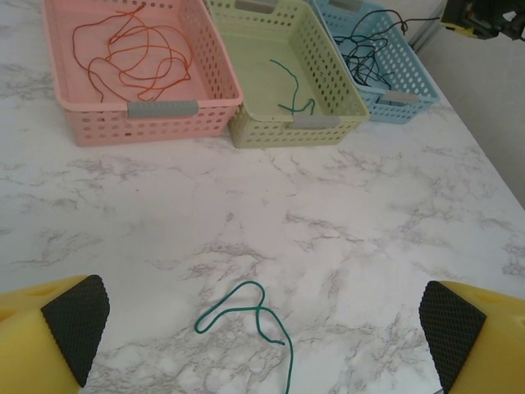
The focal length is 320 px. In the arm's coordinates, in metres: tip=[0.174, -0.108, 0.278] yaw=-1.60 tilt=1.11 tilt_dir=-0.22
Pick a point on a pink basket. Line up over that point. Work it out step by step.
Pink basket: pixel (198, 107)
Where the gripper would land: (167, 363)
Offset right in the image: about -0.019 m (measured parallel to the ground, though from here the point appears right of the landing spot)
Offset up in the image: about 0.264 m
Image right, in the arm's axes = (cos(yaw), sin(yaw)) = (cos(-1.60), sin(-1.60)) = (-0.029, -1.000)
Image up, in the arm's axes = (-sin(yaw), cos(yaw)) = (1.000, -0.029)
Move = offset right * image right + offset up * image up = -0.019 * (-0.029, -1.000) + 0.264 * (1.000, -0.029) = (0.265, 0.011) m
New position = tip + move = (0.174, -0.108) + (0.265, 0.011) = (0.439, -0.097) m
Distance to move = sqrt(0.265^2 + 0.011^2) = 0.265 m
Already lined up (within 0.02 m)? 0.265 >= 0.02, so no
